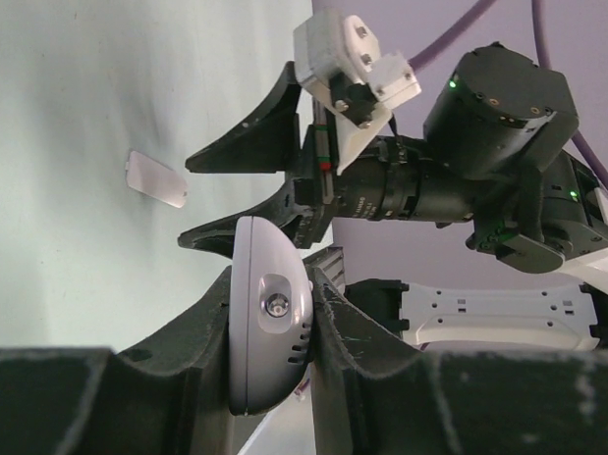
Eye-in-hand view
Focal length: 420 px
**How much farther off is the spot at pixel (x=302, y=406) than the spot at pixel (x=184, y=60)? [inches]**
About 9 inches further away.

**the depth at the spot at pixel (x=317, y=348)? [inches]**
Estimated at 4 inches.

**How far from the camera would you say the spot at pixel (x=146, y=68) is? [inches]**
12 inches, roughly.

